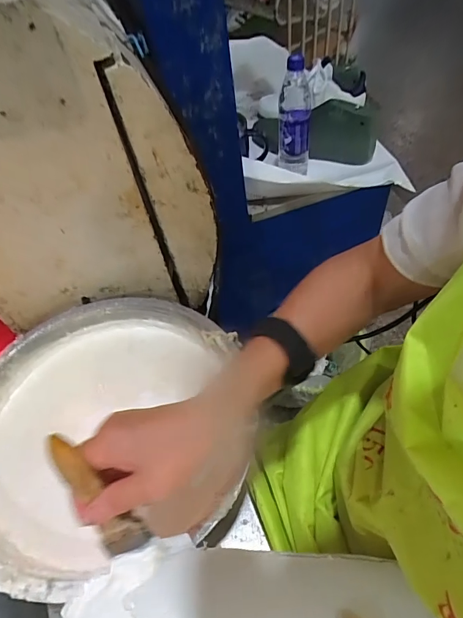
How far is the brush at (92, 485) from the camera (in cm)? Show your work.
Edges: (54, 434), (134, 550)
True size across the view ≈ 10.1 cm
Apparent size = √((134 − 54)² + (550 − 434)²) = 141 px
Focal length ≈ 400 px
Depth = focal length × true size / apparent size = 400 × 10.1 / 141 = 28.7 cm
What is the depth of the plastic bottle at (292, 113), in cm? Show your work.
Edges: (296, 51), (296, 173)
True size across the view ≈ 24.3 cm
Apparent size = 173 − 51 = 122 px
Depth = focal length × true size / apparent size = 400 × 24.3 / 122 = 79.7 cm
